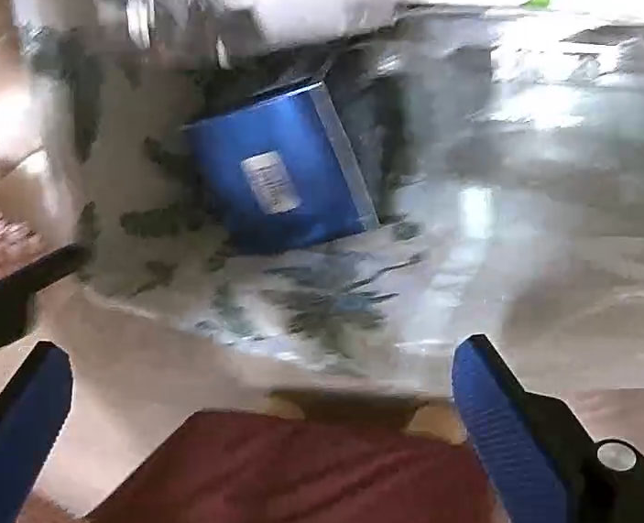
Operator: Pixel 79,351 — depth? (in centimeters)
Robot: 64.4 centimeters
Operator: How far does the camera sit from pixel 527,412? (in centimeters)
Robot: 9.1 centimeters
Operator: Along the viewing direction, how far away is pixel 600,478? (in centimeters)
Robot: 7.6 centimeters
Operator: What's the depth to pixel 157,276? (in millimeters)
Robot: 269 millimeters
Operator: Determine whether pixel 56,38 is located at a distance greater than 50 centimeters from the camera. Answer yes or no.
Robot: no
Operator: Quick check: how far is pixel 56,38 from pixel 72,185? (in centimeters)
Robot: 6.7 centimeters
